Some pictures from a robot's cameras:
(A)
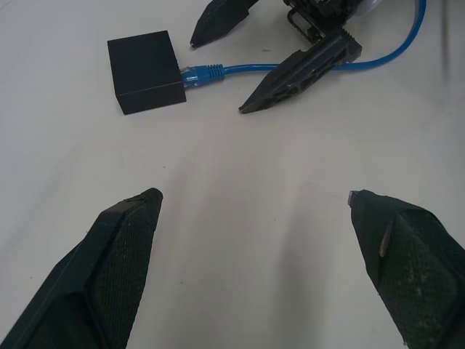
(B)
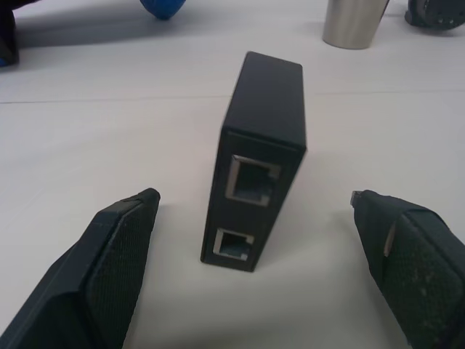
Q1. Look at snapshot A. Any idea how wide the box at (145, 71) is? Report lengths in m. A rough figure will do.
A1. Somewhere near 0.04 metres.

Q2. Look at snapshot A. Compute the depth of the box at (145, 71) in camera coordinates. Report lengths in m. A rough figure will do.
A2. Maybe 0.19 metres.

